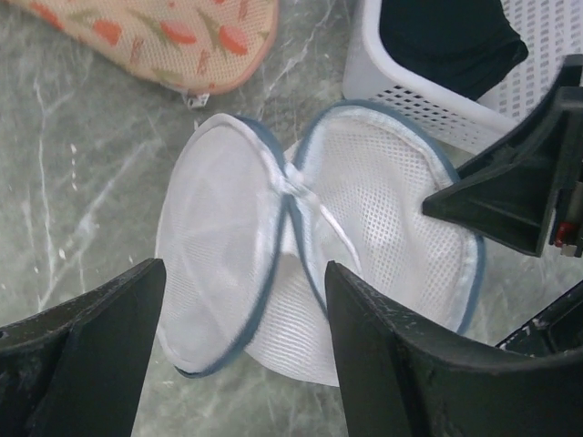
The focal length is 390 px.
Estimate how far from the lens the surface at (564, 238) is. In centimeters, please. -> Roughly 24 cm.
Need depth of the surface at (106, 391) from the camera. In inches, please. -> Roughly 4 in.
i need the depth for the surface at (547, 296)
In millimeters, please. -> Roughly 470 mm.
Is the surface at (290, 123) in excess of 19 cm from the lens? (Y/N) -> Y.
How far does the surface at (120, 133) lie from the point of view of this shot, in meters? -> Roughly 0.31 m.
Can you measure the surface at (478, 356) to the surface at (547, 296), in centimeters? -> Roughly 49 cm.
